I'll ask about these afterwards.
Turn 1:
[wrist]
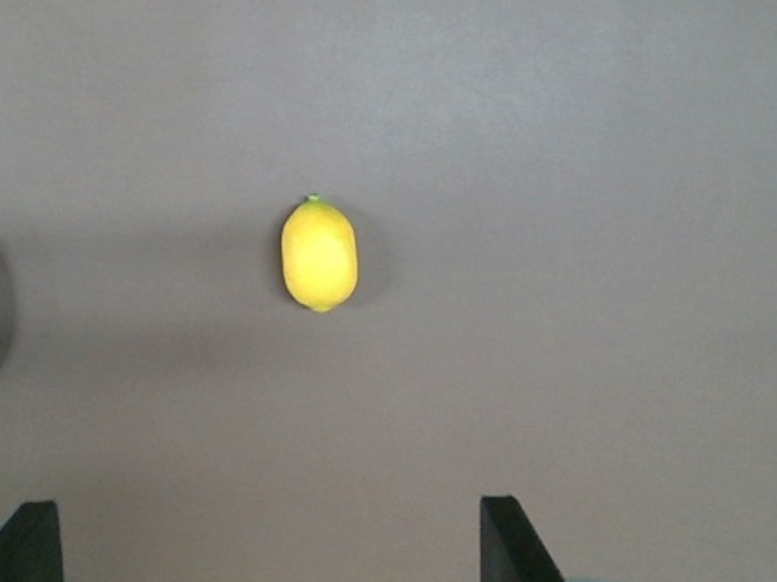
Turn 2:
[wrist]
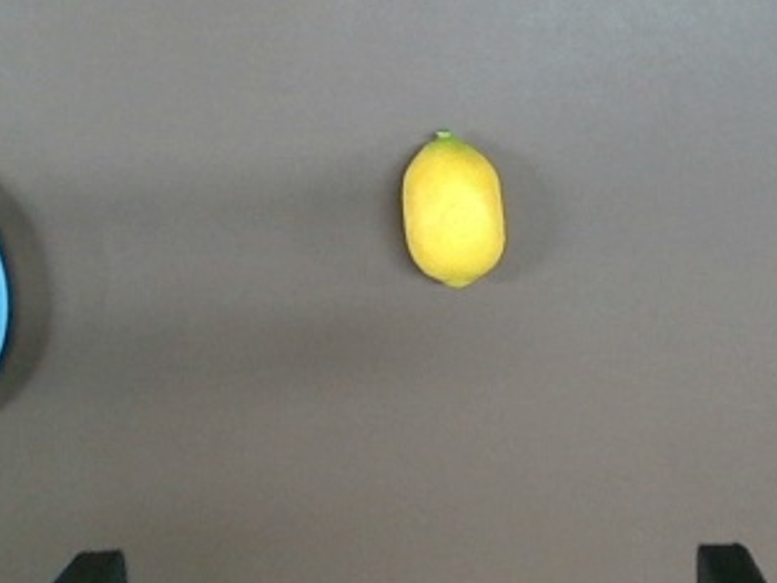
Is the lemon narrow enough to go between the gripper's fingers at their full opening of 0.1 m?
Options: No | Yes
Yes
